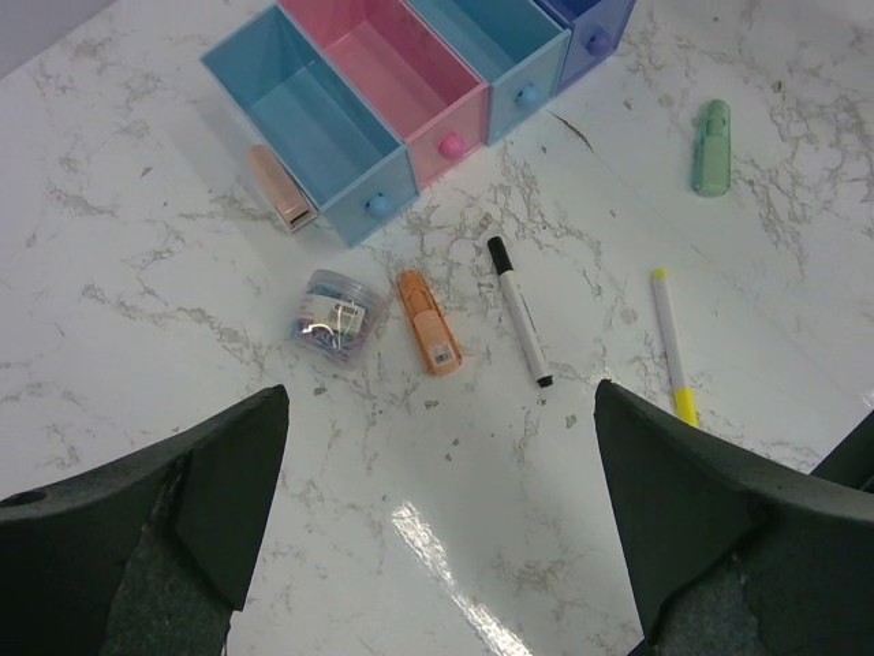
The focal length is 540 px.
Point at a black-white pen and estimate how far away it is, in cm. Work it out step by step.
Position in the image: (519, 309)
Edge pixels: (491, 237), (545, 386)
Apparent size = √((545 - 491)² + (386 - 237)²) = 158 px
Actual size ≈ 12.3 cm
Depth = focal length × actual size / apparent size = 540 × 12.3 / 158 = 42.0 cm
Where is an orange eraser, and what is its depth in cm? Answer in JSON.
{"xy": [430, 321], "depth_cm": 40.3}
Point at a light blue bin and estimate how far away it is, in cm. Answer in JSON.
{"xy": [307, 123], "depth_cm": 45.8}
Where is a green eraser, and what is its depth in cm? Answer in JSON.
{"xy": [710, 148], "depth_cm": 42.7}
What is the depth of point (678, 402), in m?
0.391
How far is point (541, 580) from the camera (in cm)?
37.2
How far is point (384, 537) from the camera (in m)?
0.382
